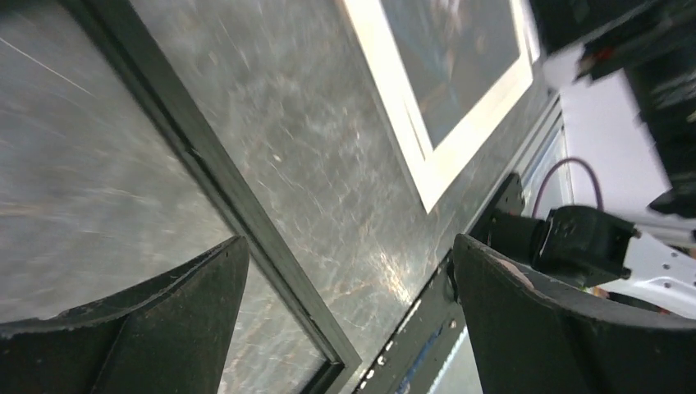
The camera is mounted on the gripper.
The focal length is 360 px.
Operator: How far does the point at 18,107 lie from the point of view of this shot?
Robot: 15.6 centimeters
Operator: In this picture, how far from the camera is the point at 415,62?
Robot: 33.5 centimeters
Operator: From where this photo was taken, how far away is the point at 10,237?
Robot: 15.9 centimeters
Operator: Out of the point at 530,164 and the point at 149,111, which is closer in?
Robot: The point at 149,111
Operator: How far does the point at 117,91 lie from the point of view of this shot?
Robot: 17.9 centimeters
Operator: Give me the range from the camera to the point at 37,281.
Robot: 16.7 centimeters
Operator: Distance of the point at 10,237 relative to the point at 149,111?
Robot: 8.5 centimeters
